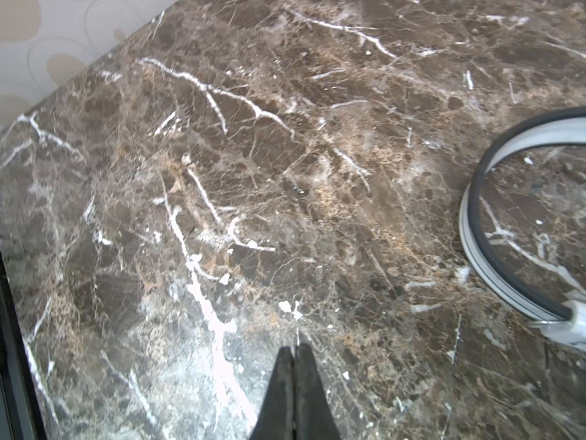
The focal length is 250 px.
From the viewpoint of this photo, pixel (516, 183) is 21.6 cm away.
The distance from the camera to pixel (338, 147) is 26.3 cm.
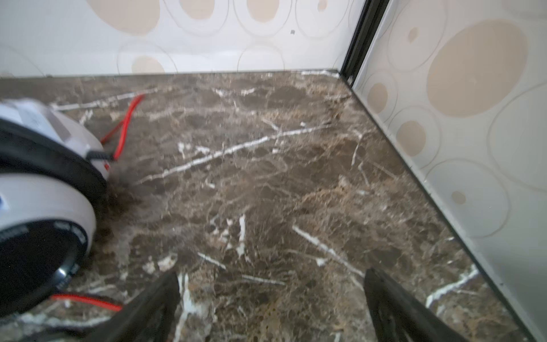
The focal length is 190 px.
From the viewpoint of this photo, pixel (414, 114) is 32.3 cm away.
The distance from the camera to pixel (463, 100) is 25.4 cm.
